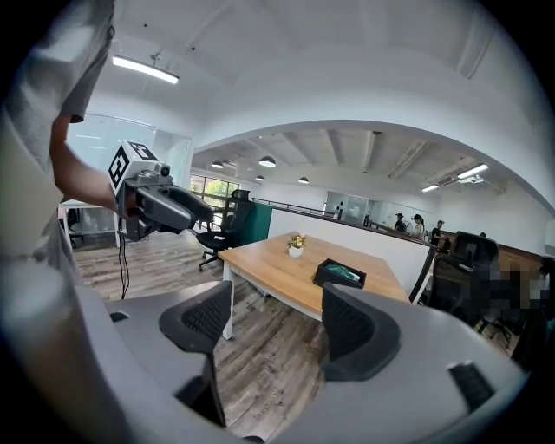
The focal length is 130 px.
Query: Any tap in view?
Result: no
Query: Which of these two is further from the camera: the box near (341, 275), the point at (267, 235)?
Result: The point at (267, 235), I'd say.
